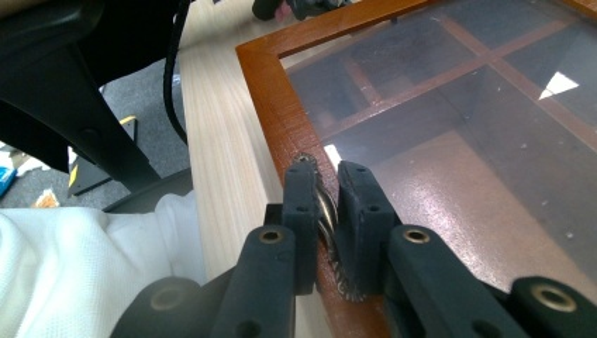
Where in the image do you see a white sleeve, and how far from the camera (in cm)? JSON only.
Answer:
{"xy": [85, 259], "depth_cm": 29.3}

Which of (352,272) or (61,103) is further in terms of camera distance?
(61,103)

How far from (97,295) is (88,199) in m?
1.336

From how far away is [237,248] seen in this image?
217mm

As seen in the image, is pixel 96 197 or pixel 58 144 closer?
pixel 58 144

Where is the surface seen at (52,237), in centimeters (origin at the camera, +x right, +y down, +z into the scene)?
(-25.0, 7.0, 31.0)

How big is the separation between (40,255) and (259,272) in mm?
346

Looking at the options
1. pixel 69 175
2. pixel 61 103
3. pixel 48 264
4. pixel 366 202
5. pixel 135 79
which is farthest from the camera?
pixel 135 79

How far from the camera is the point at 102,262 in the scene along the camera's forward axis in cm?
29.3

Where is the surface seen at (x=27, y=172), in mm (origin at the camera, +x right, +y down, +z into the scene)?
(-1425, 20, 1599)

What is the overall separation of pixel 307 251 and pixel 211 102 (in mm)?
261

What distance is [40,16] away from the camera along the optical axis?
0.287 meters

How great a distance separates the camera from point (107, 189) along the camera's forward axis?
1.358 m

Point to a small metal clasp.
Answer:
(324, 204)

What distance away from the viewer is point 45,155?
1.202 meters

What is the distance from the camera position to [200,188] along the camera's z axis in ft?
0.839

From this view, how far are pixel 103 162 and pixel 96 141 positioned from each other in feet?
0.149

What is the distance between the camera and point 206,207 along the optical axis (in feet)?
0.799

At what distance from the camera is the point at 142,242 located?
32.2 cm
